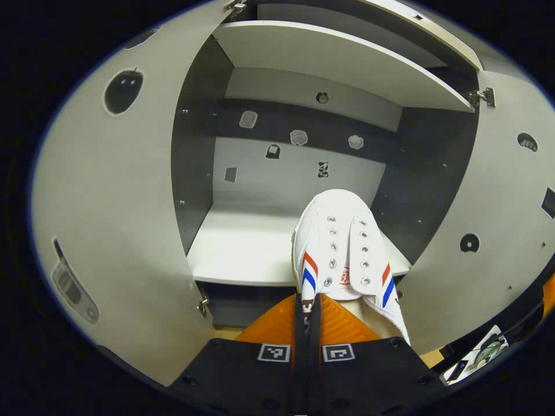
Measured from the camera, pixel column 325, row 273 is 15 cm away.
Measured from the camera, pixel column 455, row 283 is 22 cm away.
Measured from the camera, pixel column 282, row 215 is 50 cm away.
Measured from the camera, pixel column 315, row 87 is 34 cm away.
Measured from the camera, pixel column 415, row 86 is 21 cm away.
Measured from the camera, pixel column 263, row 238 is 39 cm away.
